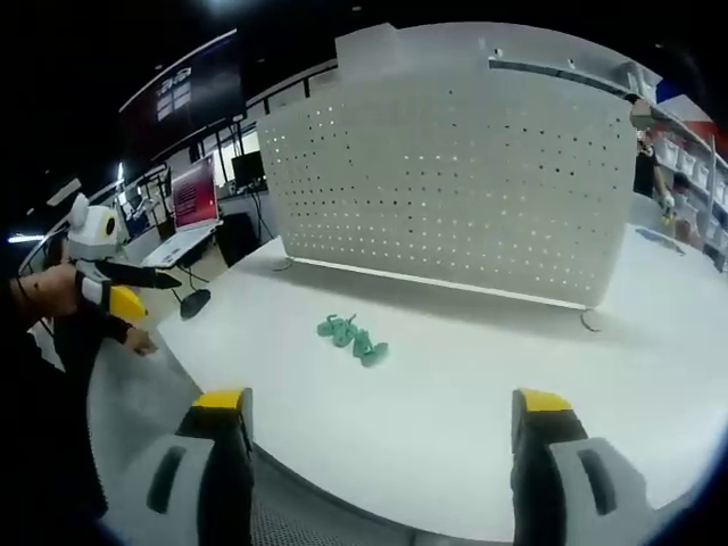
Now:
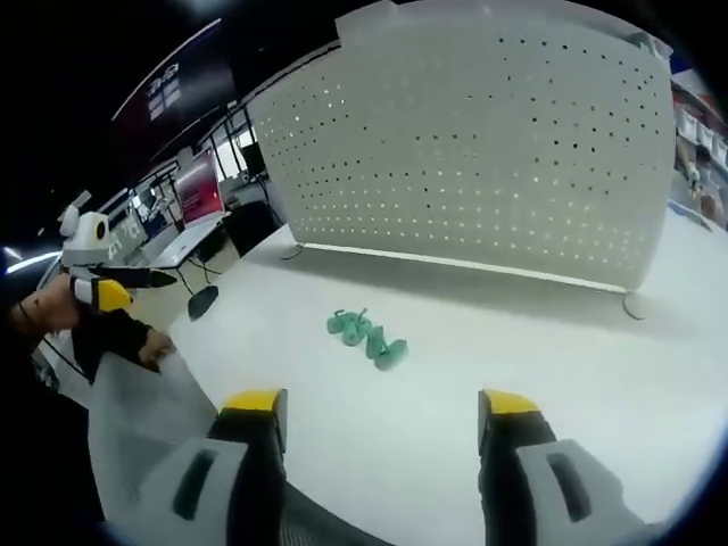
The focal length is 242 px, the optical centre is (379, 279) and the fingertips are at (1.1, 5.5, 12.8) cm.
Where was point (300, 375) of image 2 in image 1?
[290, 373]
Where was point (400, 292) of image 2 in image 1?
[382, 305]
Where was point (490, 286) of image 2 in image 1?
[462, 302]
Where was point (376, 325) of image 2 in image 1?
[362, 329]
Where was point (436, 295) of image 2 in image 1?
[414, 308]
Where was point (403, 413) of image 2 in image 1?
[386, 403]
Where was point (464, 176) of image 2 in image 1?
[444, 208]
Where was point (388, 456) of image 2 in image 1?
[374, 439]
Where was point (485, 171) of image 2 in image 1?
[461, 203]
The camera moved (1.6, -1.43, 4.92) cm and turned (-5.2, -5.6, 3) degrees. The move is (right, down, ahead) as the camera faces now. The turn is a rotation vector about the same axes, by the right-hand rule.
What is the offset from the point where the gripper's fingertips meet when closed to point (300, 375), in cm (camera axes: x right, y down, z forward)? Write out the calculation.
Same point in image 1: (290, 373)
Lens distortion: small
Without the rotation = (290, 373) rotated by (5.2, 5.6, -3) degrees = (322, 350)
Parallax in y = 350 - 375 = -25 px
Pixels from centre = 350 - 279 = 71 px
Depth = (focal length * move down - pixels from centre * move ahead) / parallax = (242 * (-1.43) - 71 * 4.92) / (-25) = (-346.06 - 349.32) / (-25) = -695.38 / (-25) = 27.8 cm
Right of the camera: about -10.0 cm
Down from the camera: about 12.3 cm
Offset = (right, down, depth) - fingertips = (-10.0, 12.3, 27.8) - (1.1, 5.5, 12.8) = (-11.1, 6.8, 15.0) cm
Between the fingers? no
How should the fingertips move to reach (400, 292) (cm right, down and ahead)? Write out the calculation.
Same point in image 1: (382, 305)
Lens distortion: small
Without the rotation = (382, 305) rotated by (5.2, 5.6, -3) degrees = (406, 282)
Parallax in y = 282 - 292 = -10 px
Pixels from centre = 282 - 279 = 3 px
Depth = (focal length * move down - pixels from centre * move ahead) / parallax = (242 * (-1.43) - 3 * 4.92) / (-10) = (-346.06 - 14.76) / (-10) = -360.82 / (-10) = 36.1 cm
Right of the camera: about 3.3 cm
Down from the camera: about 2.0 cm
Offset = (right, down, depth) - fingertips = (3.3, 2.0, 36.1) - (1.1, 5.5, 12.8) = (2.2, -3.5, 23.3) cm
Between the fingers? no
